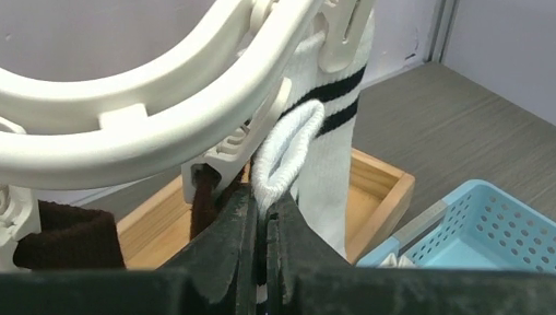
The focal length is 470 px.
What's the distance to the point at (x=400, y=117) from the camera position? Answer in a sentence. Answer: The point at (x=400, y=117) appears at a camera distance of 30.4 inches.
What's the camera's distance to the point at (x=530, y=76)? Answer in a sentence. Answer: Relative to the camera, the point at (x=530, y=76) sits at a depth of 30.8 inches.
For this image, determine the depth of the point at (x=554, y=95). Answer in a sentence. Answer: The estimated depth of the point at (x=554, y=95) from the camera is 30.0 inches.
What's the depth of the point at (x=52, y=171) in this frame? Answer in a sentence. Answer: The picture puts the point at (x=52, y=171) at a depth of 3.7 inches.
